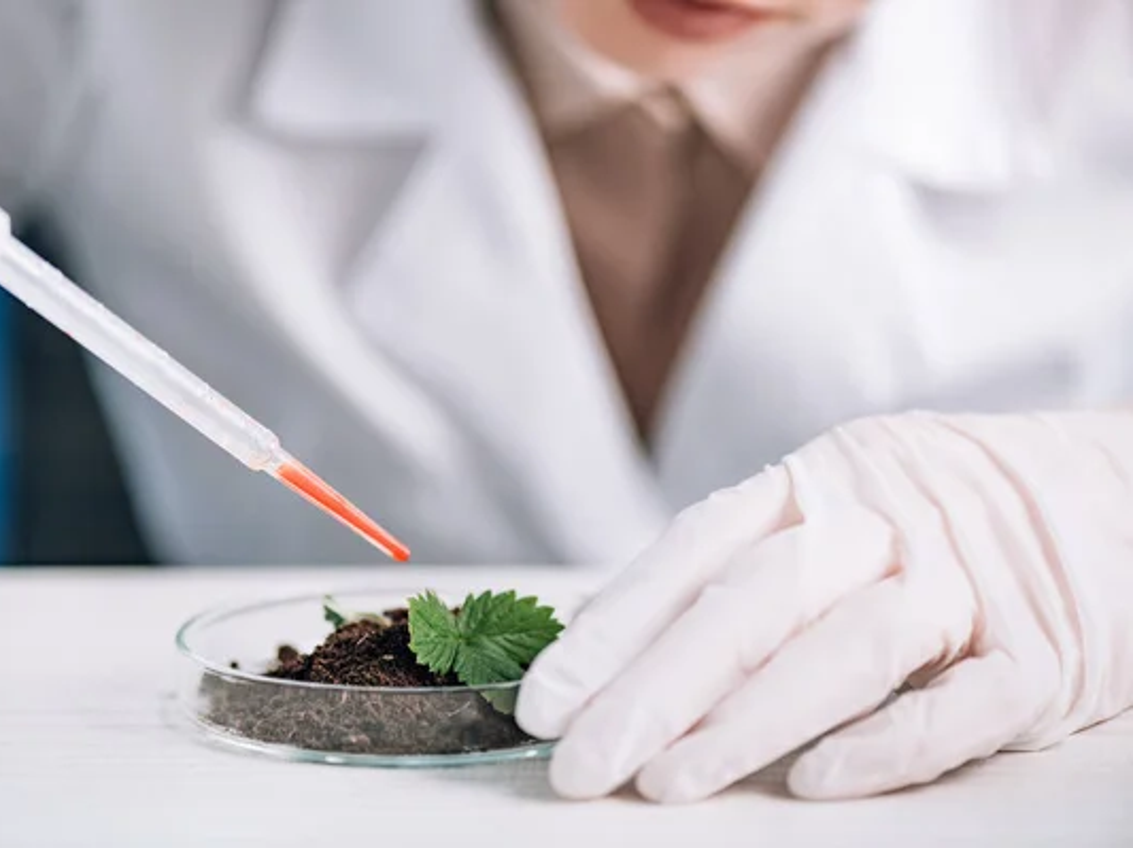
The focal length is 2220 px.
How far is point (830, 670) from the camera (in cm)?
48.4
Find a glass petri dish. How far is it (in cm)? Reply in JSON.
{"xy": [339, 706], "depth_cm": 49.1}
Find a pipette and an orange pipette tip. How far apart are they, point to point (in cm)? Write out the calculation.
Pipette: pixel (168, 381), depth ≈ 52.1 cm
Orange pipette tip: pixel (341, 509), depth ≈ 53.0 cm
Difference across the image ≈ 5.0 cm
Depth difference = 53.0 − 52.1 = 0.9 cm
Straight-line distance = √(difference across the image² + depth difference²) = √(5.0² + 0.9²) = 5.1 cm
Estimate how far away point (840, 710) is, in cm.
48.6
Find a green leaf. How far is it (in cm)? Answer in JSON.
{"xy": [481, 636], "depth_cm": 50.7}
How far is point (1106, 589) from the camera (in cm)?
53.7
